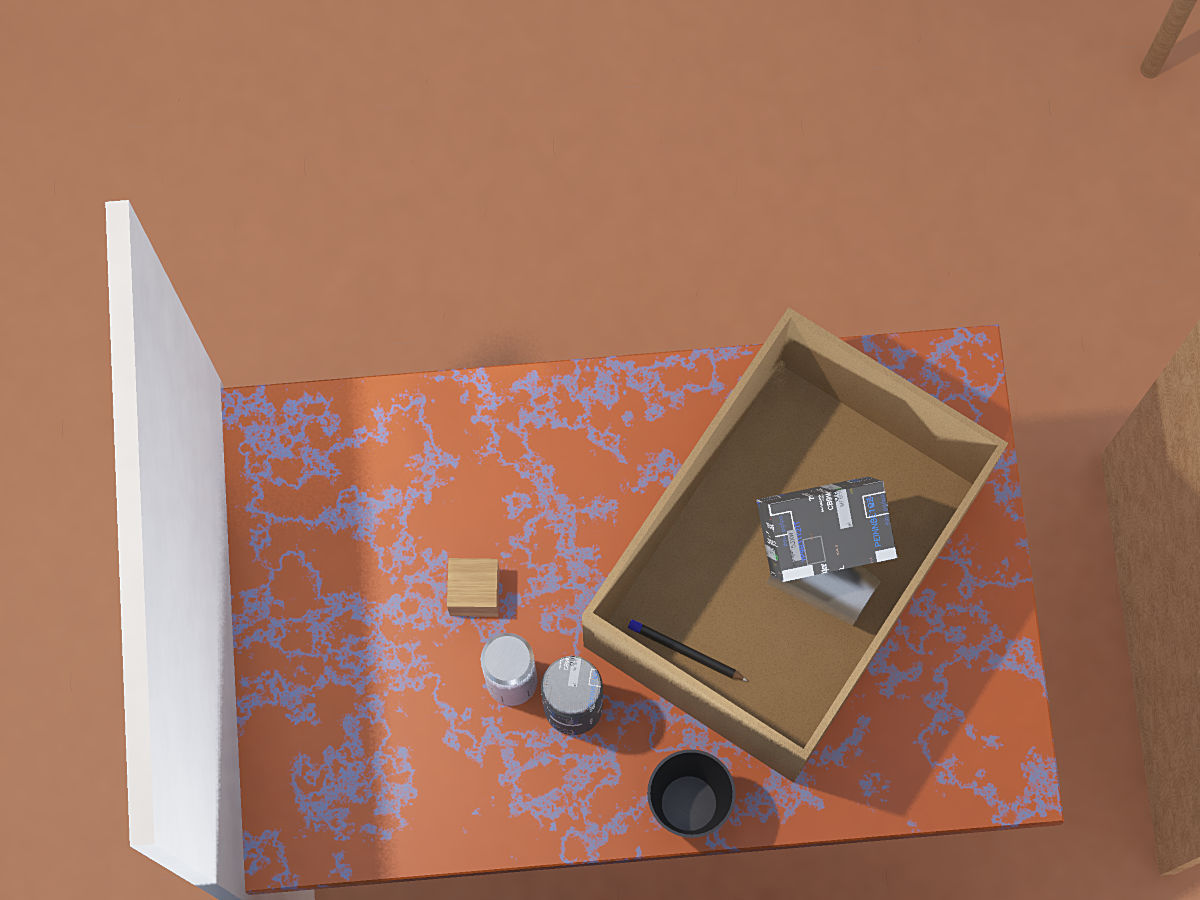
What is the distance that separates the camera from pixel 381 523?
8.950ft

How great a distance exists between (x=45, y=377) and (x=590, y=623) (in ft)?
3.99

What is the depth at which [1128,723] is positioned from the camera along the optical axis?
10.980 feet

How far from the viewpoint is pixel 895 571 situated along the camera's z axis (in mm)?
2710

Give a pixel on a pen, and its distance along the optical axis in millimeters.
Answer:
(684, 650), 2678 millimeters

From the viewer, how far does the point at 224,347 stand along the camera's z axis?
3.48 meters

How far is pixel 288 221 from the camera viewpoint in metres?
3.53

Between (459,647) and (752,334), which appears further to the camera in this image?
(752,334)

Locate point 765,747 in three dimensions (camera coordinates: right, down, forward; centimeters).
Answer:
(16.5, 29.7, 256.8)

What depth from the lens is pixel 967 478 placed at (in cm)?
272.7

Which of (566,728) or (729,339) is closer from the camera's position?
(566,728)

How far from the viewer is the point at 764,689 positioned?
267.8 centimetres

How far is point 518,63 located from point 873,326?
2.029ft

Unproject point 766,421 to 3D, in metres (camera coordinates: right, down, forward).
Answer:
(0.178, -0.030, 2.753)

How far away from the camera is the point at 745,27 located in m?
3.60

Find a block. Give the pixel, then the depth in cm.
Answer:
[473,587], 265.8 cm

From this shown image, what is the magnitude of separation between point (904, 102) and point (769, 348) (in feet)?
3.52

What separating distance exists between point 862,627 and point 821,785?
0.563ft
